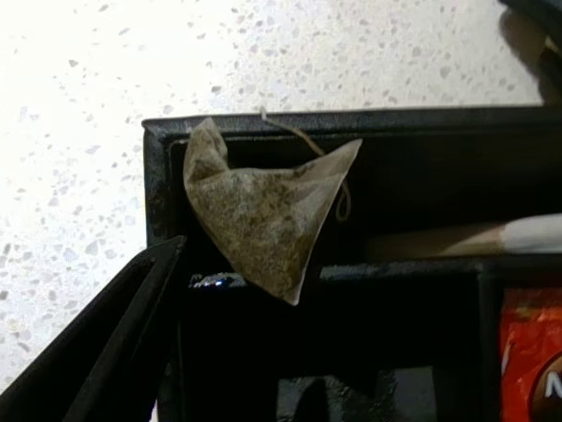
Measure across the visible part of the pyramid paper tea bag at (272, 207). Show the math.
True span ≈ 3.2 cm
Edges: (183, 182), (324, 222)
Apparent span = sqrt((324 - 183)^2 + (222 - 182)^2) = 147 px
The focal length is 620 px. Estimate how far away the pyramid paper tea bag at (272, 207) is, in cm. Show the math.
Distance = focal length * true span / apparent span = 620 * 3.2 / 147 = 13.5 cm
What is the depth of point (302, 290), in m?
0.14
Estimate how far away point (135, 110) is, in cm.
24.0
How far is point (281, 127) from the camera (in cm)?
14.3
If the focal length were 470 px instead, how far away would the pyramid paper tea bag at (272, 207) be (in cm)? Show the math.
Distance = focal length * true span / apparent span = 470 * 3.2 / 147 = 10.2 cm
